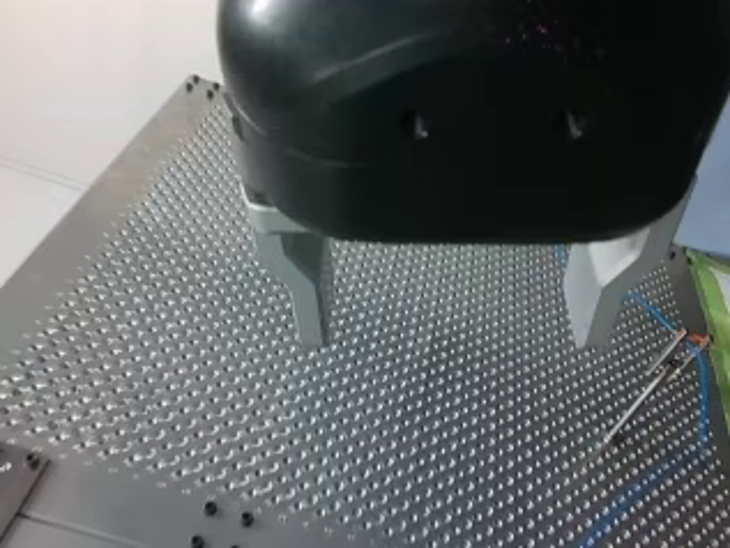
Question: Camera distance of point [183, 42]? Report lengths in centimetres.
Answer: Somewhere near 152.8 cm.

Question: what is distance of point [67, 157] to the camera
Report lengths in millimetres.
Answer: It's 1769 mm away.

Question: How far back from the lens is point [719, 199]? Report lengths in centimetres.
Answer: The camera is 118.0 cm from point [719, 199].

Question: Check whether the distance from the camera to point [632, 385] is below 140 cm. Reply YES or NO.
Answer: YES

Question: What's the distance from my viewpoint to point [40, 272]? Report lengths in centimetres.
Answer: Roughly 70.2 cm from the viewpoint.

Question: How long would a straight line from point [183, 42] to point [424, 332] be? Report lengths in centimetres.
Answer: Approximately 102.9 cm.

